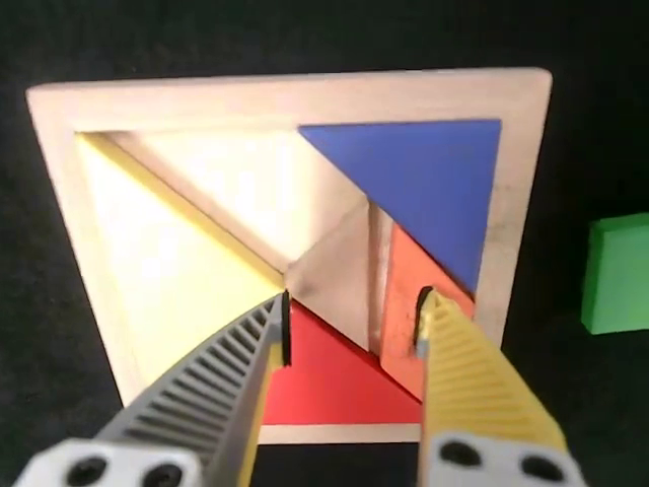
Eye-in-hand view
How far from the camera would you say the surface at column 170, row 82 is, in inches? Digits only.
4.4
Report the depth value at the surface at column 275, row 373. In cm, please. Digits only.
14.9
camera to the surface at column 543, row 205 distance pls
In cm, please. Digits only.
12.5
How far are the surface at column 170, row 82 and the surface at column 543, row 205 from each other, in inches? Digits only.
4.0
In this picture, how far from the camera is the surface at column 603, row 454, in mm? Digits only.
168
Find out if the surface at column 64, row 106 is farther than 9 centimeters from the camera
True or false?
True.
